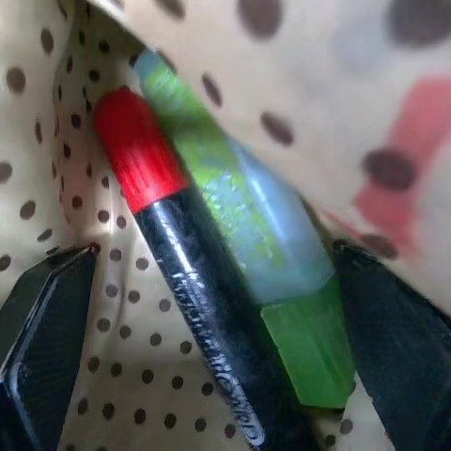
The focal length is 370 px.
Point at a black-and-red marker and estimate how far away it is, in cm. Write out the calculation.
Position in the image: (200, 272)
Edges: (173, 291), (233, 262)
Apparent span = sqrt((233 - 173)^2 + (291 - 262)^2) = 67 px
True span ≈ 1.7 cm
Distance from the camera = focal length * true span / apparent span = 370 * 1.7 / 67 = 9.4 cm
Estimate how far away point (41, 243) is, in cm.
8.5
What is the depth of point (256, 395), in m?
0.094
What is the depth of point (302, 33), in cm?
4.7
